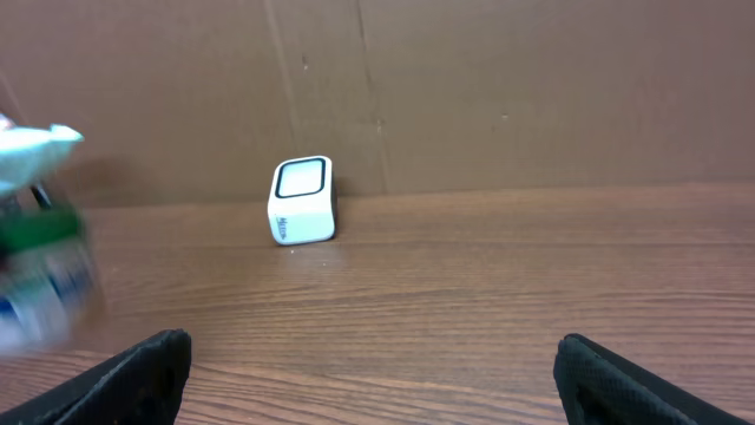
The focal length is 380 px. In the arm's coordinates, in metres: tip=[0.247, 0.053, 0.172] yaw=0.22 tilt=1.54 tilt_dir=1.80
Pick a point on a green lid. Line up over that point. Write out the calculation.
Green lid: at (59, 222)
Going straight down, the gripper lands: below the picture
Error right in the picture ~ -0.220 m
Error up in the picture ~ 0.155 m
Picture right, in the arm's axes = (cos(yaw), sin(yaw)) = (cos(0.22), sin(0.22)) = (0.976, 0.218)
Picture up, in the arm's axes = (-sin(yaw), cos(yaw)) = (-0.218, 0.976)
Move = error right * picture right + error up * picture up = -0.220 * (0.976, 0.218) + 0.155 * (-0.218, 0.976) = (-0.249, 0.103) m
New position = tip + move = (0.247, 0.053) + (-0.249, 0.103) = (-0.002, 0.156) m
Length of the move = sqrt((-0.249)**2 + 0.103**2) = 0.269 m
Lined up to begin with (within 0.02 m)? 0.269 >= 0.02, so no
